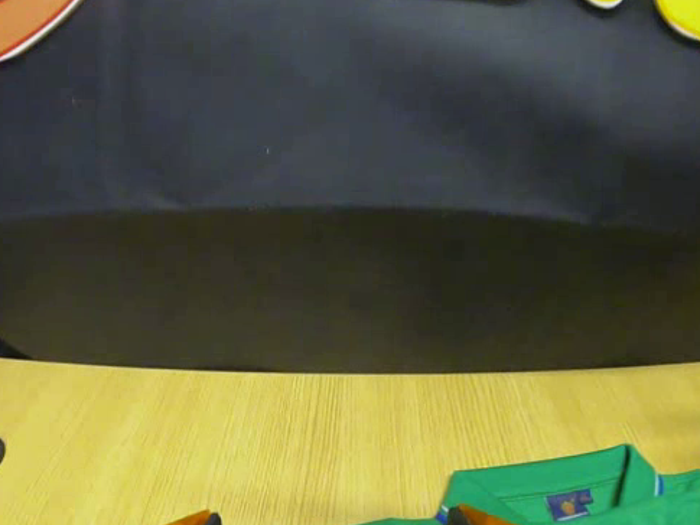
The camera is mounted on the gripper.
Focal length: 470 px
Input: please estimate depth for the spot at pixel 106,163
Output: About 27.3 centimetres.
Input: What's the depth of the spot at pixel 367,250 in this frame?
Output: About 29.7 centimetres.
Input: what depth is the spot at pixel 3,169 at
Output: About 27.2 centimetres.
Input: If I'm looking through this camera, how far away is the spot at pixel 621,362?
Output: About 34.9 centimetres.
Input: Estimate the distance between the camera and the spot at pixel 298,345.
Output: About 34.3 centimetres.
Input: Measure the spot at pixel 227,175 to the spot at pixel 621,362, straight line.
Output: About 35.9 centimetres.
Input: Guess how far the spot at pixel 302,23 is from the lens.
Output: About 24.1 centimetres.
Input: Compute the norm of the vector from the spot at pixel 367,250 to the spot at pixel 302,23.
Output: About 16.8 centimetres.
